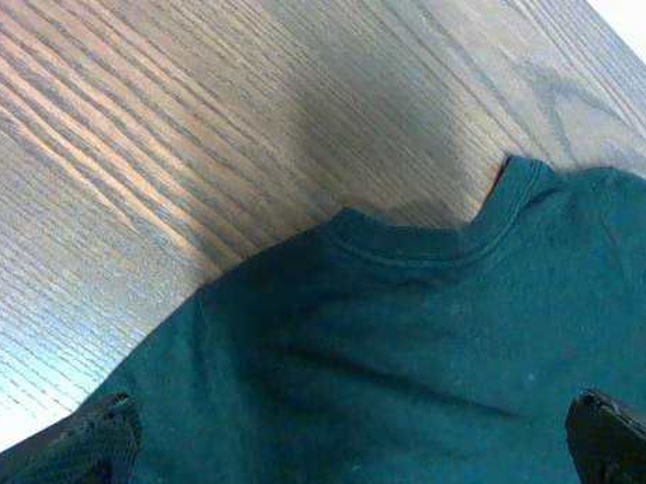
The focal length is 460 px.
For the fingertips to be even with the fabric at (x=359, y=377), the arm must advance 12 centimeters.
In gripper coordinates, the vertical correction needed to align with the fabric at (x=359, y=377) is 10 centimeters down.
